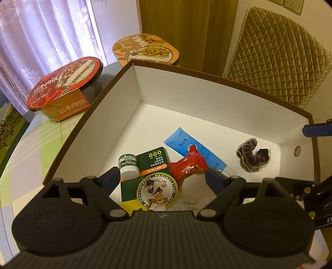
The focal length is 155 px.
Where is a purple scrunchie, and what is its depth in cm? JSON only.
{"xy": [253, 155], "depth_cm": 23.9}
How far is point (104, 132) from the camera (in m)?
0.248
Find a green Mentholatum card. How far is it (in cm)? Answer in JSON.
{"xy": [153, 165], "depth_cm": 25.8}
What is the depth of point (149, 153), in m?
0.276
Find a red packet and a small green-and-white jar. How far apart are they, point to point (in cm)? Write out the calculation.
Red packet: at (189, 165), depth: about 23.5 cm
Small green-and-white jar: at (127, 163), depth: about 23.9 cm
Offset across the image: about 9.7 cm
Depth offset = 23.9 - 23.5 = 0.4 cm
Straight-line distance = sqrt(offset across the image^2 + depth offset^2) = sqrt(9.7^2 + 0.4^2) = 9.7 cm
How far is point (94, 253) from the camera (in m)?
0.035
